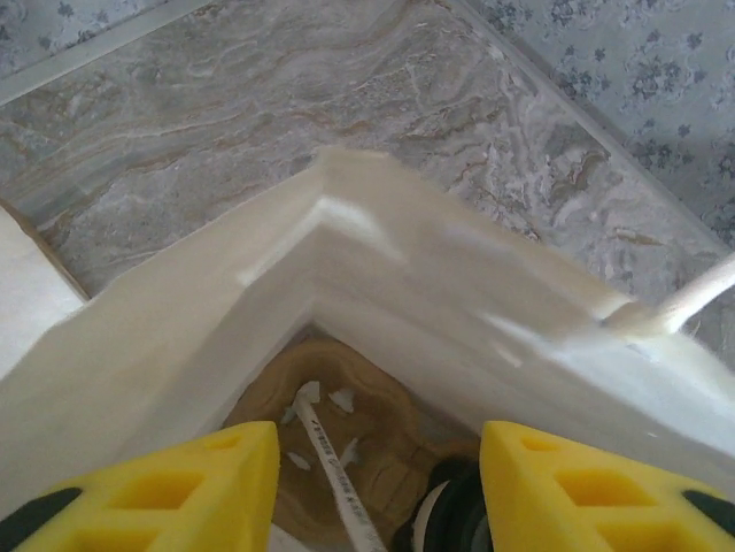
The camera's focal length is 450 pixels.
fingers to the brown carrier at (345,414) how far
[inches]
3.6 inches
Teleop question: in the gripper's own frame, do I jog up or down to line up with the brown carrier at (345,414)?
down
